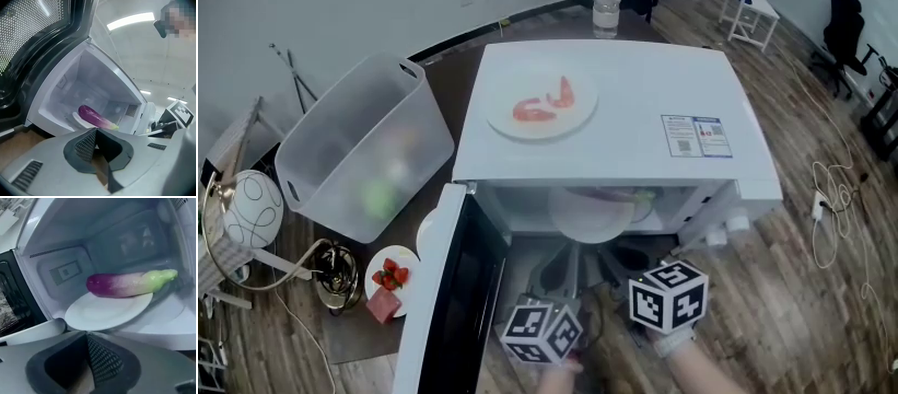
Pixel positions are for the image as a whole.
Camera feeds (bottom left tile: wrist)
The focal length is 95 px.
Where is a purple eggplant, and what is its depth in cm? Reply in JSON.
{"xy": [130, 283], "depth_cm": 14.2}
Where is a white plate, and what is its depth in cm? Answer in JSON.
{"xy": [107, 310], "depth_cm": 14.7}
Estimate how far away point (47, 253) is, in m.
0.25
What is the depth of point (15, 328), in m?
0.19
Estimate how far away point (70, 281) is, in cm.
33.2
